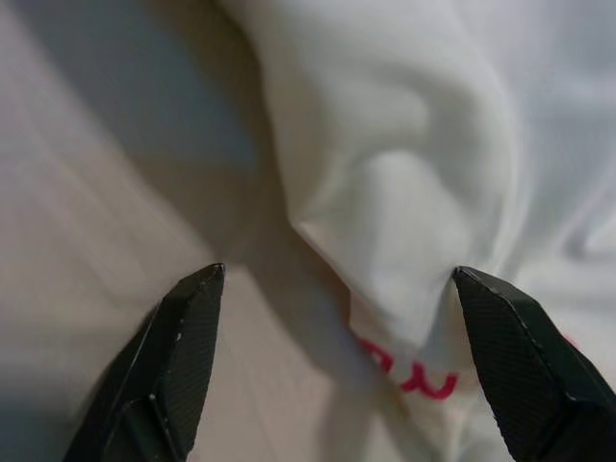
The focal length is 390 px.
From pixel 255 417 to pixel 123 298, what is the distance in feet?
0.17

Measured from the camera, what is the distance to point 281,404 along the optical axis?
120 millimetres

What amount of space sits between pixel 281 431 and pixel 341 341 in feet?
0.11

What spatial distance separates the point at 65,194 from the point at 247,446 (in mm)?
82

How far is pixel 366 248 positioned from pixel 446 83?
3.7 cm

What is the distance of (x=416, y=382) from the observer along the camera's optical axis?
4.48 inches

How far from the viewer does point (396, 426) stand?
13.8cm

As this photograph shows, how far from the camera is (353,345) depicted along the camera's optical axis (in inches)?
5.21

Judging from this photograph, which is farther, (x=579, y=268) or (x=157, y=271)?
(x=579, y=268)

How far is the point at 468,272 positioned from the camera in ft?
0.33

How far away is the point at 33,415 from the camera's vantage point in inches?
3.33

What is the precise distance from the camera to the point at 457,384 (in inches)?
4.58

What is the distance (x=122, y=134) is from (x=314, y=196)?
0.145ft

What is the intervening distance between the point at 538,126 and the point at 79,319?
0.399ft

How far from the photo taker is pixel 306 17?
64 millimetres

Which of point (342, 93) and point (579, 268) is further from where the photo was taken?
point (579, 268)

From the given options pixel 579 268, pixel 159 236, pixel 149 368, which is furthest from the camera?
pixel 579 268

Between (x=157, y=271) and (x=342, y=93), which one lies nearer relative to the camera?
(x=342, y=93)

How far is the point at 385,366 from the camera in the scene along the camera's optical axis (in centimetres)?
11.4

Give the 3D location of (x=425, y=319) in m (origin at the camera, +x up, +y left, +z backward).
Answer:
(-0.024, -0.031, -0.105)

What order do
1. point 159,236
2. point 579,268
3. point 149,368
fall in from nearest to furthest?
point 149,368 < point 159,236 < point 579,268

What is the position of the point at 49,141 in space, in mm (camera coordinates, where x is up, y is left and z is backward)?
(18, 52, -80)

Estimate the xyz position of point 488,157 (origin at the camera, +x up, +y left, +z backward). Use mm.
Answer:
(16, -42, -92)
